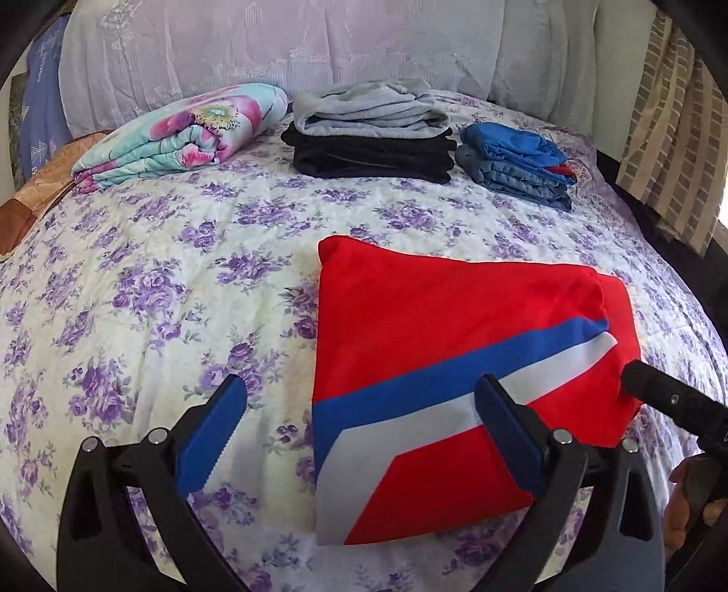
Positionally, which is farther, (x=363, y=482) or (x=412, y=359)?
(x=412, y=359)

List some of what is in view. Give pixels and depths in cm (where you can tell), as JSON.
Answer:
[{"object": "red pants", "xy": [432, 319], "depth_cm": 14.7}, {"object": "striped curtain", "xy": [669, 137]}, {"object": "bed", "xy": [137, 283], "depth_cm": 17.7}, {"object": "floral blanket", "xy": [182, 137], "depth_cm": 34.0}]

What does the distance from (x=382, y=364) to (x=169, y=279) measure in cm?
18.2

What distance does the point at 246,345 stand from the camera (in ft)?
0.543

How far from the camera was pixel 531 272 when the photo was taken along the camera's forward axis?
15.8 centimetres

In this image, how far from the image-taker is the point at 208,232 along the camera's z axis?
24.8 centimetres

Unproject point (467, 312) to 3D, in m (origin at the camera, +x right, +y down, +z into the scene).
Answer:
(0.059, 0.007, 0.147)

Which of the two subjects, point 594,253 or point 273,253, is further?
point 594,253

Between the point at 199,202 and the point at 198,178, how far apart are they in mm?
89

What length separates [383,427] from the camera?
0.110 metres

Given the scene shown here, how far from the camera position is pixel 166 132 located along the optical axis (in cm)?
33.2

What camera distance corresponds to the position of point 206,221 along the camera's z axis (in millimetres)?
258

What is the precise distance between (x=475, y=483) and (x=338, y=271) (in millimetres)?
154

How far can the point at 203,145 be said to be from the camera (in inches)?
14.13

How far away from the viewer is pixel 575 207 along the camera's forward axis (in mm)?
472

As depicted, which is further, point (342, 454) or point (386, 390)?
point (386, 390)

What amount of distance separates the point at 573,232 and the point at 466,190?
0.204m

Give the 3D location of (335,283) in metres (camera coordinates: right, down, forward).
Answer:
(-0.017, -0.011, 0.187)
